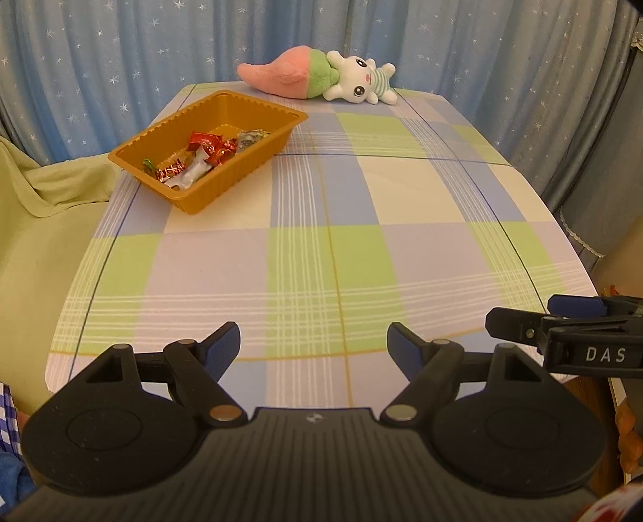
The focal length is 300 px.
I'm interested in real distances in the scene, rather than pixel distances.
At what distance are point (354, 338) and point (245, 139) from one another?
1.194 ft

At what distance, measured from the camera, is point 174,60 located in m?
0.700

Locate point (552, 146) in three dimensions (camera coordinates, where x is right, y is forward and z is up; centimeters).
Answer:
(109.7, 98.3, 49.5)

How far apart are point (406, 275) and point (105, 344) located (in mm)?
358

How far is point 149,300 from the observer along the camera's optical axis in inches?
11.78

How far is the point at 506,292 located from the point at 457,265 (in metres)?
0.081

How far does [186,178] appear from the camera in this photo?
40.2 centimetres

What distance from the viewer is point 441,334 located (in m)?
0.298

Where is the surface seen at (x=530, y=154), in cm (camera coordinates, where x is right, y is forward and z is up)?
(102.7, 108.9, 47.5)

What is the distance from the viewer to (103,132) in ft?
2.794

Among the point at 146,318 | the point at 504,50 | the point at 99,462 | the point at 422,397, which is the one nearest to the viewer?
the point at 99,462

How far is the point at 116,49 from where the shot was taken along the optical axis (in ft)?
1.969

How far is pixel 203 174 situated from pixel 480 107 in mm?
1046

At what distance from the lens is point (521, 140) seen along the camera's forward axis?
1070 mm

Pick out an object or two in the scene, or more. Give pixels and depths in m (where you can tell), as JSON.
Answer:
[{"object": "table", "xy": [361, 257], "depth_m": 0.360}, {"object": "orange plastic tray", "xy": [257, 159]}, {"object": "blue starred curtain", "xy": [120, 60], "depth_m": 0.634}, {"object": "pale green covered seat", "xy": [36, 224]}]

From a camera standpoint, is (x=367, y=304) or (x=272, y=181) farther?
(x=272, y=181)

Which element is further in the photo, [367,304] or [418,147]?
[418,147]

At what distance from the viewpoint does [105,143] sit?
35.10 inches
